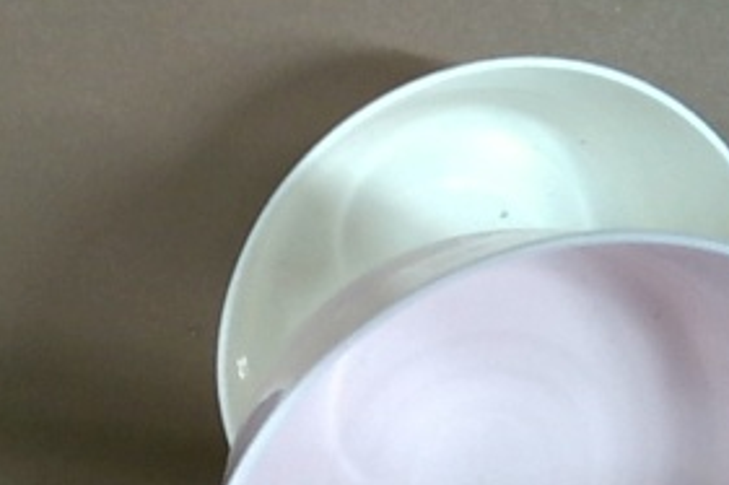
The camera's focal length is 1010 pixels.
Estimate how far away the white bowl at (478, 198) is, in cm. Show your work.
True span ~ 11.3 cm
Edges: (224, 304), (709, 127)
Span in the image = sqrt((709 - 224)**2 + (304 - 127)**2) = 516 px
Distance from the camera = focal length * true span / span in the image = 1010 * 11.3 / 516 = 22.1 cm
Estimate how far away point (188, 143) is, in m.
0.22
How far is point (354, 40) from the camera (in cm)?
22.4
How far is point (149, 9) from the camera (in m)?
0.22
